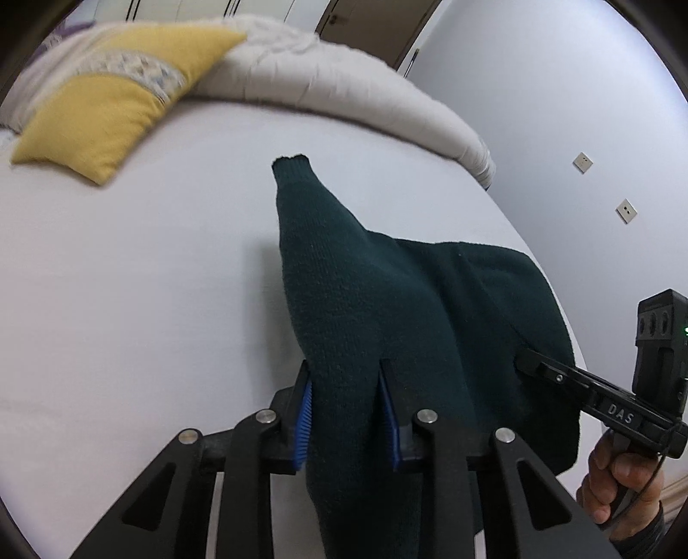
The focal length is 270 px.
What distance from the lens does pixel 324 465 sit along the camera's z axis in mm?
85

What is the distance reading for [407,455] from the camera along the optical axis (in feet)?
0.21

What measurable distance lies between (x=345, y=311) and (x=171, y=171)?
0.32 metres

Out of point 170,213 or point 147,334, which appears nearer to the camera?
point 147,334

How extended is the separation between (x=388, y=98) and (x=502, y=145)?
111.5cm

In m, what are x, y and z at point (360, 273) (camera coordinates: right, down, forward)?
(0.008, -0.012, 0.132)

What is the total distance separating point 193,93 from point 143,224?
409 mm

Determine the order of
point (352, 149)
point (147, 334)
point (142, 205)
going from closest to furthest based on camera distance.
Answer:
point (147, 334), point (142, 205), point (352, 149)

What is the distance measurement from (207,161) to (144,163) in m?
0.10

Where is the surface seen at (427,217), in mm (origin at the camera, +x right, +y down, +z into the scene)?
(139, -132, 410)

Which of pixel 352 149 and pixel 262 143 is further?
pixel 352 149

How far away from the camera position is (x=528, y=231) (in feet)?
3.60

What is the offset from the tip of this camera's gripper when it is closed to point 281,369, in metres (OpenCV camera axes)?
(-0.049, 0.022, 0.069)

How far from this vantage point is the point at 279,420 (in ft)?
0.24

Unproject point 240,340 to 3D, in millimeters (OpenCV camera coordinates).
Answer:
(-83, 35, 199)

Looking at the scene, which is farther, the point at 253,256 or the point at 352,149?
the point at 352,149

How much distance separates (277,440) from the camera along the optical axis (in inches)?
2.72

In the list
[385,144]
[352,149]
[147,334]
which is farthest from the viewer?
[385,144]

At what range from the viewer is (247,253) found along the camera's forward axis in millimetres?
245

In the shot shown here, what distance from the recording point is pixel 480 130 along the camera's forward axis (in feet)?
4.13

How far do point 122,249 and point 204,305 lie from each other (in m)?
0.12

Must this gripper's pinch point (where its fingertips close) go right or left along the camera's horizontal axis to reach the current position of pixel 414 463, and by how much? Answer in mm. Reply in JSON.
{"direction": "right", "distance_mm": 20}

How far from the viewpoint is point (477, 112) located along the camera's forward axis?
1.25 meters

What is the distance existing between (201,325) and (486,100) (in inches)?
75.61

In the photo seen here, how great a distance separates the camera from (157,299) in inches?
7.26

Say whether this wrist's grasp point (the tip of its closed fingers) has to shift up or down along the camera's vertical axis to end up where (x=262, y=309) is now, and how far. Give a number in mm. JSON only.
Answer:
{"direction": "up", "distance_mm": 24}

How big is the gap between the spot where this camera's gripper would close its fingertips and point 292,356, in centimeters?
8.9
